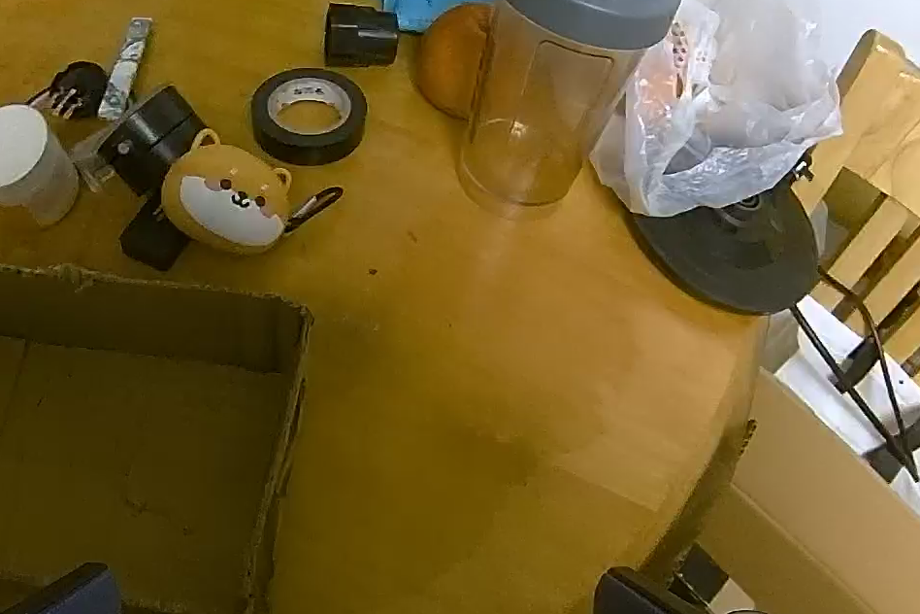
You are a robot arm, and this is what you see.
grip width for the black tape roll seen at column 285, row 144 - 7.1 cm
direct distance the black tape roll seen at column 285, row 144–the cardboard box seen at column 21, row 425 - 22.1 cm
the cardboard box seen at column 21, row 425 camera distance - 34.6 cm
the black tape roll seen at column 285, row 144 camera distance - 41.6 cm
